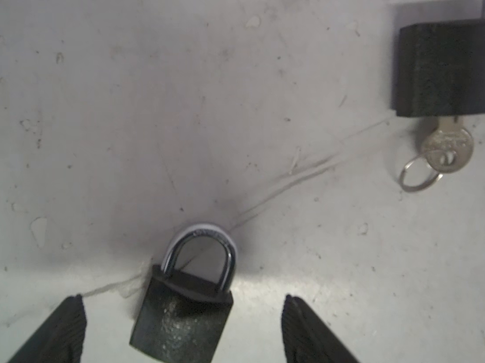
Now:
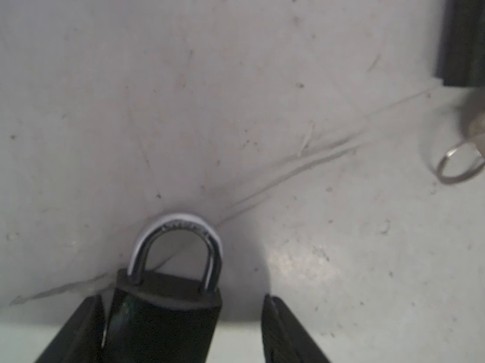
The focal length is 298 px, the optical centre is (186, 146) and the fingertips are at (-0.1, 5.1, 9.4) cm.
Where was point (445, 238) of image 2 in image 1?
[414, 236]
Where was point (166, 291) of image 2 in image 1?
[191, 286]
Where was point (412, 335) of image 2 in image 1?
[397, 322]
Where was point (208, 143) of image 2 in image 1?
[219, 166]
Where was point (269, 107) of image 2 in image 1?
[265, 136]
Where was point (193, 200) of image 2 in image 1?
[208, 211]
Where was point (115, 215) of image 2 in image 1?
[147, 225]
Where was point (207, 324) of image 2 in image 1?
[220, 317]
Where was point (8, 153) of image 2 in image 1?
[65, 179]
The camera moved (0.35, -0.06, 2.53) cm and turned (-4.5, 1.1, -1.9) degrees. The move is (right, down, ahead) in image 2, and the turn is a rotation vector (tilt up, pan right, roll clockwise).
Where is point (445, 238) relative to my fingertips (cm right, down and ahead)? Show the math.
Match in image 1: (414, 236)
Lens distortion: small
With the camera's turn undone = (414, 236) rotated by (4.5, -1.1, 1.9) degrees = (398, 217)
Disparity in x = 398 − 445 = -47 px
Pixels from centre = 398 − 186 = 212 px
Depth = (focal length × move right − pixels from centre × move ahead) / disparity = (298 × 0.35 − 212 × 2.53) / (-47) = (104.3 − 536.36) / (-47) = -432.06 / (-47) = 9.2 cm
Right of the camera = (x − centre x) × depth / focal length = (445 − 186) × 9.2 / 298 = 8.0 cm
Down from the camera = (y − centre y) × depth / focal length = (238 − 146) × 9.2 / 298 = 2.8 cm
From the fingertips = (right, down, depth) − fingertips = (8.0, 2.8, 9.2) − (-0.1, 5.1, 9.4) = (8.1, -2.3, -0.2) cm
If I closed now, would that point be between the fingertips? no
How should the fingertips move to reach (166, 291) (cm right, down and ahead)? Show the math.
Match in image 1: (191, 286)
Lens distortion: small
With the camera's turn undone = (191, 286) rotated by (4.5, -1.1, 1.9) degrees = (181, 258)
Disparity in y = 258 − 291 = -33 px
Pixels from centre = 258 − 146 = 112 px
Depth = (focal length × move down − pixels from centre × move ahead) / disparity = (298 × (-0.06) − 112 × 2.53) / (-33) = (-17.88 − 283.36) / (-33) = -301.24 / (-33) = 9.1 cm
Right of the camera ≈ -0.6 cm
Down from the camera ≈ 4.2 cm
From the fingertips = (right, down, depth) − fingertips = (-0.6, 4.2, 9.1) − (-0.1, 5.1, 9.4) = (-0.5, -0.9, -0.3) cm
If I closed now, would that point be between the fingertips? yes
